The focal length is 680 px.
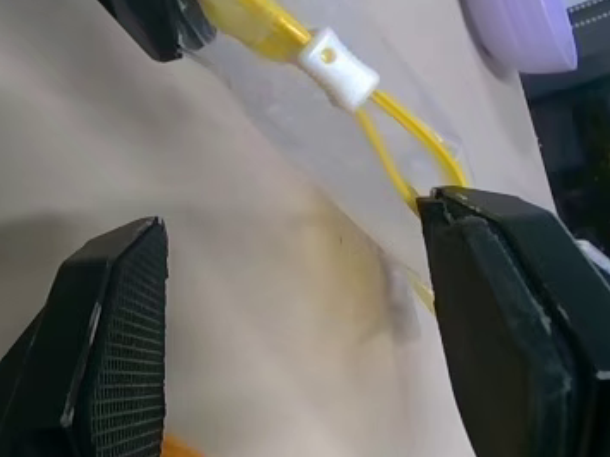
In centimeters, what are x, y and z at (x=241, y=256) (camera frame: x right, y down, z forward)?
(-1.6, 0.7, 17.1)

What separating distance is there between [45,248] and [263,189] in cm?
8.0

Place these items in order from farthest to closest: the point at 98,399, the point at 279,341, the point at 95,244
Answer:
the point at 279,341 → the point at 95,244 → the point at 98,399

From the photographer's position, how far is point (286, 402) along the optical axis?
0.174m

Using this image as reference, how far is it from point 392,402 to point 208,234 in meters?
0.101

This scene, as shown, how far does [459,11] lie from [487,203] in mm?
417

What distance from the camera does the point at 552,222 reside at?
0.080 m

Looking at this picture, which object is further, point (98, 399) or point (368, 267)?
point (368, 267)

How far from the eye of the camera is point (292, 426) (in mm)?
174

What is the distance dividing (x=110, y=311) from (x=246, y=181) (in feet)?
0.343

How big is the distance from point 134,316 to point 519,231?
0.048 metres

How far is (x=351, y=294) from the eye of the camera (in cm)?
21.9

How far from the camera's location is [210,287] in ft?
0.513

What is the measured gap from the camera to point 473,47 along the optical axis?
0.484 metres

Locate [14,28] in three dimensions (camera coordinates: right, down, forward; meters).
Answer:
(-0.054, -0.037, 0.118)

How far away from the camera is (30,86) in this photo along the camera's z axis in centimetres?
12.0

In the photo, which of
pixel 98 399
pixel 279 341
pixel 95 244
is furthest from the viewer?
pixel 279 341

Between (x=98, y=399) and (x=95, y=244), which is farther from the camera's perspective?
(x=95, y=244)

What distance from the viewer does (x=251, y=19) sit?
10.4cm

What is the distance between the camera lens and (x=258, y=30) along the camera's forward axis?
10.5cm

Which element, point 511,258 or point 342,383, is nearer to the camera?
point 511,258

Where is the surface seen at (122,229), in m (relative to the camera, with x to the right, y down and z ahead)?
(-0.030, 0.000, 0.109)

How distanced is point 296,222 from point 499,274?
126 millimetres
